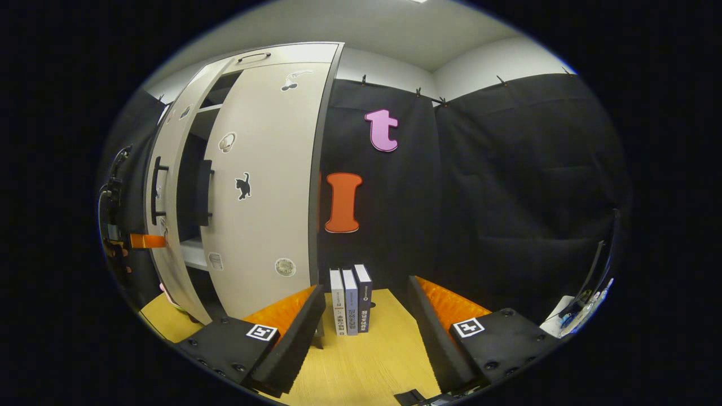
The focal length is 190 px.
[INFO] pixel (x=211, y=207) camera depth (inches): 10
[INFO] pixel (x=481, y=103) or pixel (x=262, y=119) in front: pixel (x=262, y=119)
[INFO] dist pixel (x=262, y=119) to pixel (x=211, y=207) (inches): 9
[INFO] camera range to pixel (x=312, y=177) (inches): 12
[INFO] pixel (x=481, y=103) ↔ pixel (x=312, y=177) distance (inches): 40
